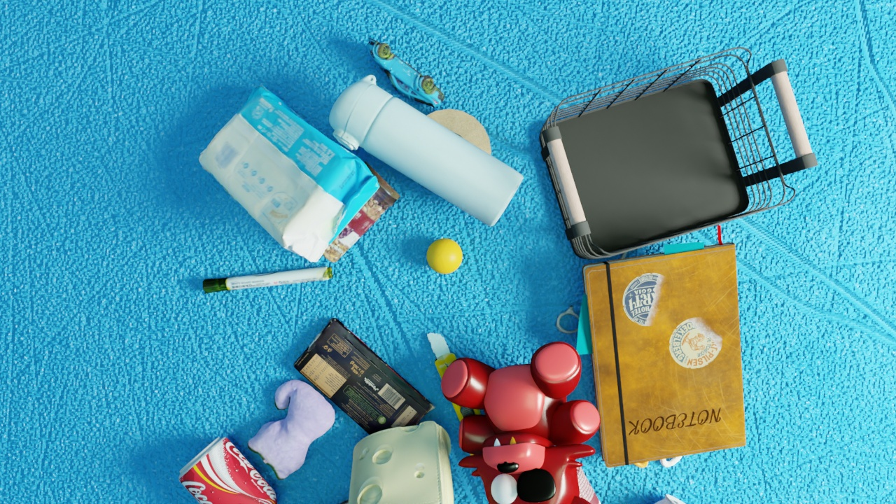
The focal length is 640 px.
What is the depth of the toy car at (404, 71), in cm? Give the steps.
Edge pixels: (368, 42), (443, 100)
Real size across the view ≈ 10.6 cm
Apparent size = √((443 - 368)² + (100 - 42)²) = 95 px
Distance = focal length · real size / apparent size = 640 · 10.6 / 95 = 71.4 cm
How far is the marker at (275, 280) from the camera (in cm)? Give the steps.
Edge pixels: (202, 286), (333, 272)
Real size across the view ≈ 14.9 cm
Apparent size = √((333 - 202)² + (286 - 272)²) = 132 px
Distance = focal length · real size / apparent size = 640 · 14.9 / 132 = 72.2 cm
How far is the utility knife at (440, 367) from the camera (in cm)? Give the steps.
Edge pixels: (430, 332), (470, 415)
Real size across the view ≈ 10.5 cm
Apparent size = √((470 - 430)² + (415 - 332)²) = 92 px
Distance = focal length · real size / apparent size = 640 · 10.5 / 92 = 73.0 cm
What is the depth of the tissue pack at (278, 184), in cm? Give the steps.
Edge pixels: (226, 123), (347, 225)
Real size across the view ≈ 16.8 cm
Apparent size = √((347 - 226)² + (225 - 123)²) = 158 px
Distance = focal length · real size / apparent size = 640 · 16.8 / 158 = 68.1 cm
